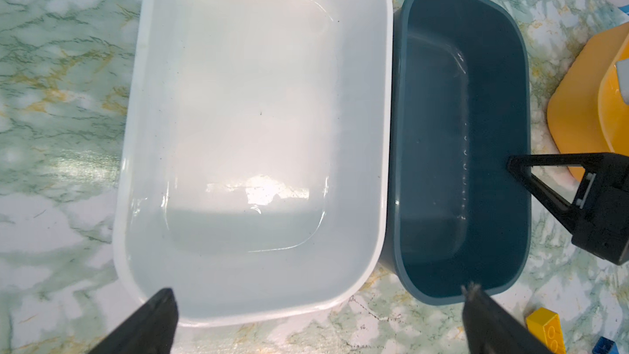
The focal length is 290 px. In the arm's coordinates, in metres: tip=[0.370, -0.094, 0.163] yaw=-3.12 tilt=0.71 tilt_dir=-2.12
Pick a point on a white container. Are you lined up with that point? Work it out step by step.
White container: pixel (249, 220)
Spot straight below the gripper: (233, 227)
Gap right in the image ≈ 0.012 m
Gap up in the image ≈ 0.005 m
Image right, in the arm's axes = (cos(yaw), sin(yaw)) = (cos(-3.12), sin(-3.12)) = (-1.000, -0.022)
Image up, in the arm's axes = (-sin(yaw), cos(yaw)) = (0.022, -1.000)
Move = gap right · image right + gap up · image up = 0.012 · (-1.000, -0.022) + 0.005 · (0.022, -1.000) = (-0.012, -0.005) m
New position = tip + move = (0.370, -0.094) + (-0.012, -0.005) = (0.358, -0.099) m
Distance to move = √((-0.012)² + (-0.005)²) = 0.013 m
Lined up (within 0.02 m)? 0.013 < 0.02, so yes
